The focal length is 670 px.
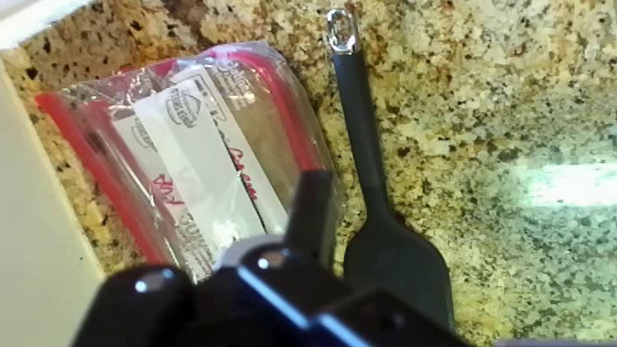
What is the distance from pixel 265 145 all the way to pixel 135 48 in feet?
0.47

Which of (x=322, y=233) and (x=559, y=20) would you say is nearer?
(x=322, y=233)

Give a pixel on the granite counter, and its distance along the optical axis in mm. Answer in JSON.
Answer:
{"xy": [581, 38], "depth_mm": 414}

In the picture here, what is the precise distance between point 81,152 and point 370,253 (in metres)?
0.24

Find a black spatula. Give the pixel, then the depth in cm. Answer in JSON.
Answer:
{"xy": [370, 175], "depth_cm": 51.6}

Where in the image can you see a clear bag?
(198, 157)

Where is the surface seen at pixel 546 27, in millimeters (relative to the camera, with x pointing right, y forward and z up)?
(154, 417, 95)

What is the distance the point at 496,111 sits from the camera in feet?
1.52

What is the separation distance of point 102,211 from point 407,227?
0.755 ft

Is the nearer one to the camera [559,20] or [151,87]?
[559,20]

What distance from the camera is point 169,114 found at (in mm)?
453

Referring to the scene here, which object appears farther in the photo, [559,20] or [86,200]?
[86,200]

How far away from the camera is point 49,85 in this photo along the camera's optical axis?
465 millimetres

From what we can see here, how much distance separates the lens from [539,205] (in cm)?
49.4

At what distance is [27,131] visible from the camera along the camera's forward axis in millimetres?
456

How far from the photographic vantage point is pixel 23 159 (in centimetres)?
45.0

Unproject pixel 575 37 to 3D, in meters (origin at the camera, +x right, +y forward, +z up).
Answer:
(0.172, 0.414, 0.088)

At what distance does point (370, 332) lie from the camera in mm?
91

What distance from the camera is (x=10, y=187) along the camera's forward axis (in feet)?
1.44

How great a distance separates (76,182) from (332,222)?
1.236 ft
